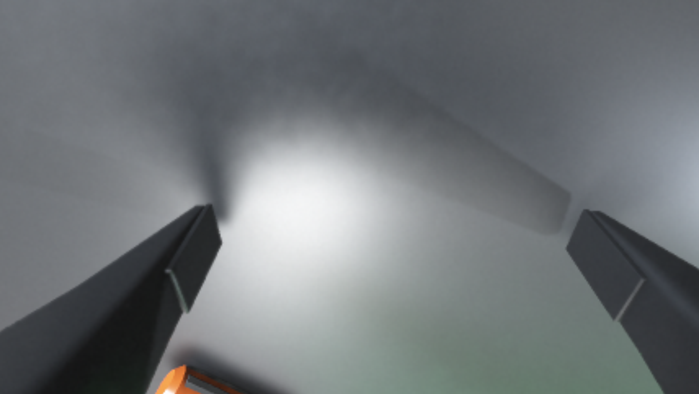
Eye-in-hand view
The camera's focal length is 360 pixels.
Question: How much more forward travel do the fingers need to be level with point [126, 201]? I need it in m.
Answer: ~0.005 meters

Question: Please say whether point [41, 92] lies to the right of the robot's hand.
Answer: no

Question: Side of point [126, 201] with respect to the end effector: left or right?
Answer: left

Question: What forward distance along the gripper's axis separates the fingertips from point [41, 92]? I need it in m.
Answer: ~0.006 meters

